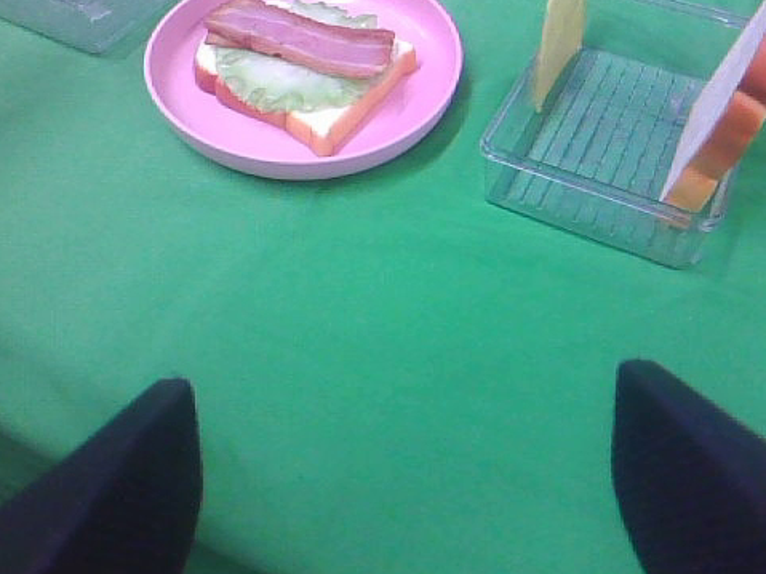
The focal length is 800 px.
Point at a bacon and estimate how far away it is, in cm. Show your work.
Position in the image: (243, 23)
Opposite edges: (208, 16), (391, 60)
Span in the image = sqrt((391 - 208)**2 + (60 - 16)**2) = 188 px
Actual span ~ 12.8 cm
Depth = focal length * actual span / span in the image = 800 * 12.8 / 188 = 54.5 cm
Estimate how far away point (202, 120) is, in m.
0.51
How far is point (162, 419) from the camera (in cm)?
10.1
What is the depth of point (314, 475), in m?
0.36
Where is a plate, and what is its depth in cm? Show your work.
Position in the image: (243, 143)
Opposite edges: (144, 70), (459, 70)
Span in the image = 459 - 144 = 315 px
Actual span ~ 20.1 cm
Depth = focal length * actual span / span in the image = 800 * 20.1 / 315 = 51.0 cm
